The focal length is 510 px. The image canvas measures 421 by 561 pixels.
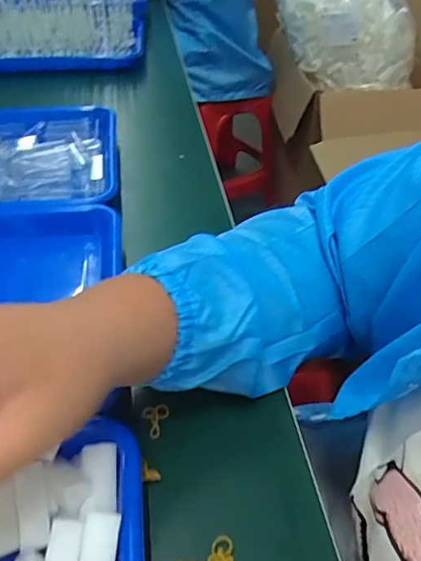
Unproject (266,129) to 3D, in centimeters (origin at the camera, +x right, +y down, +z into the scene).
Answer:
(18.3, -50.7, 171.2)

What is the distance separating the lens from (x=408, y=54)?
1.362 m

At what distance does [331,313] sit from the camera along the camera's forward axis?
36.8 centimetres

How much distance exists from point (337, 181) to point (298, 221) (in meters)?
0.042

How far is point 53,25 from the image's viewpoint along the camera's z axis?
929 mm

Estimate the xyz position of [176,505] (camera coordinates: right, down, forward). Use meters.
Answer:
(-0.021, 0.137, 0.309)

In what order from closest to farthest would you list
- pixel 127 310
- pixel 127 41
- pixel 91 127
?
pixel 127 310, pixel 91 127, pixel 127 41

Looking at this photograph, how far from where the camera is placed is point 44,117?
0.669 metres

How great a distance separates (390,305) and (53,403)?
0.219 m

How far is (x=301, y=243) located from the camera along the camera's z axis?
37.7cm

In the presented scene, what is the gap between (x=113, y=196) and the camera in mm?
516

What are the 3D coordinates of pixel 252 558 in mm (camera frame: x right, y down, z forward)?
(23, 158, 291)

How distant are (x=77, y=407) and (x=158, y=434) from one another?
11.4 cm

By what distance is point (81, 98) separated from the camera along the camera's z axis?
2.709ft

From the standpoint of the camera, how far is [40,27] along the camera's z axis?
0.911 m

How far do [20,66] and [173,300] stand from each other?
722 mm

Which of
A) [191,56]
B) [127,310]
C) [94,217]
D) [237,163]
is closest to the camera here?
[127,310]

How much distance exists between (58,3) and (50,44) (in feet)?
0.426

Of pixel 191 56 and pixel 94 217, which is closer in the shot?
pixel 94 217

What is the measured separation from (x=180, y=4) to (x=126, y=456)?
135.0 cm

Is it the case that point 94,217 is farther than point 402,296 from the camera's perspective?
Yes

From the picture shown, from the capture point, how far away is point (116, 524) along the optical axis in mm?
264

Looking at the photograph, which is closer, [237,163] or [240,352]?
[240,352]
